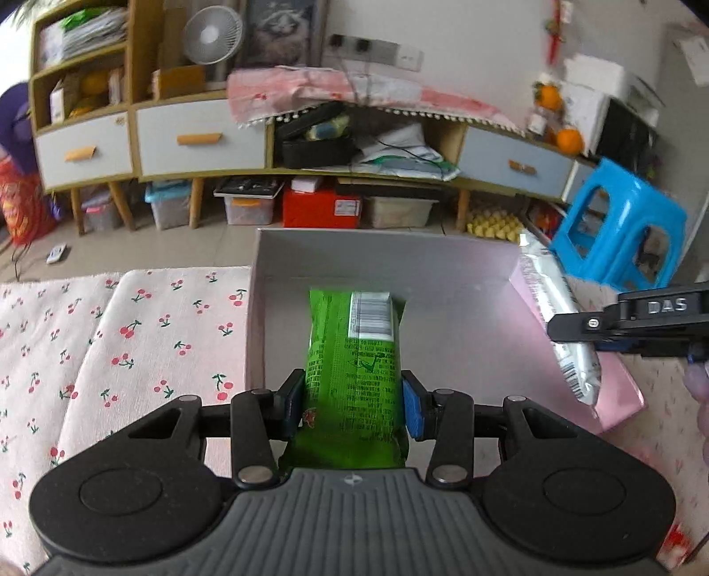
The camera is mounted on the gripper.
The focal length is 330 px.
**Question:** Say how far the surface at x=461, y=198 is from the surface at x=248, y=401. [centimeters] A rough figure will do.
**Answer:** 104 cm

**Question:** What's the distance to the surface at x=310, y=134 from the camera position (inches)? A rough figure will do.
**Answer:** 29 in

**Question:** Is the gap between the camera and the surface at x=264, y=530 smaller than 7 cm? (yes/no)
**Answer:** Yes

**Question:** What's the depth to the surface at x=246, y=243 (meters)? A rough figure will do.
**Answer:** 0.88 m

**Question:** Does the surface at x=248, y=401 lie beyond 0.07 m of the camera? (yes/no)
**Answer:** Yes

